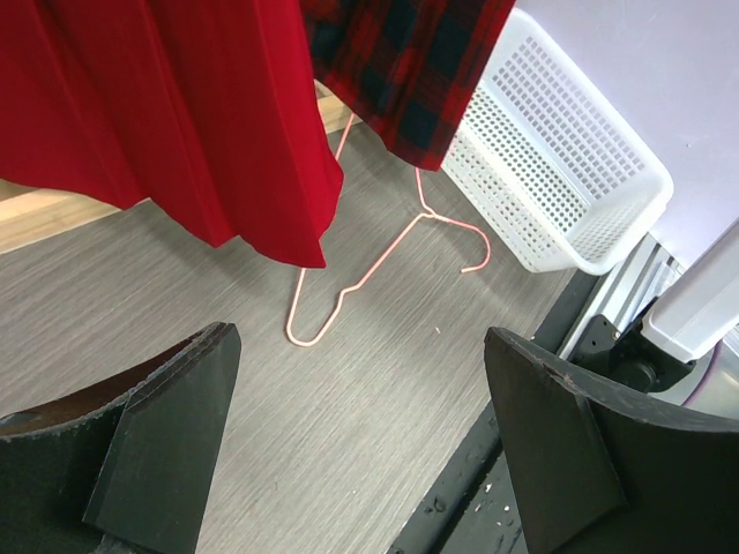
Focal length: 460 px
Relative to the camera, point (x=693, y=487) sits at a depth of 6 cm.
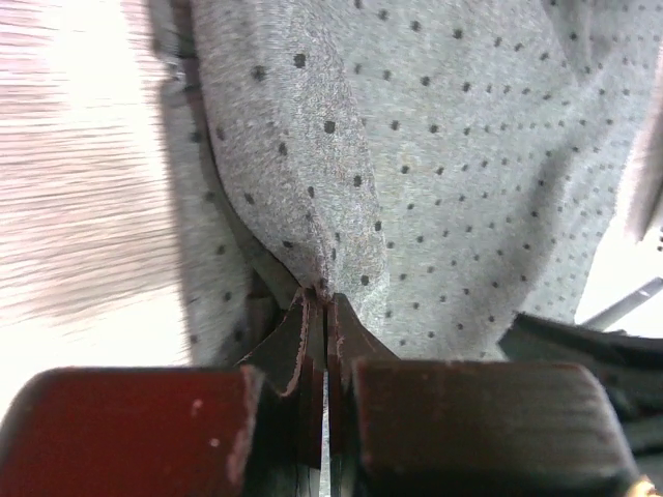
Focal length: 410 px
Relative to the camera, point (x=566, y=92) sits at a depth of 25 cm.
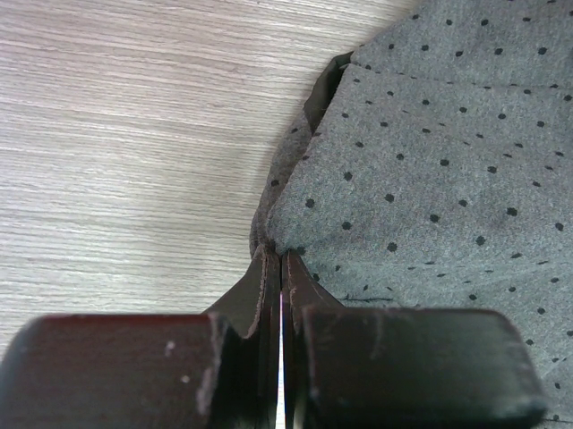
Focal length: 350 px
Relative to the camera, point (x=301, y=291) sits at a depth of 10 cm.
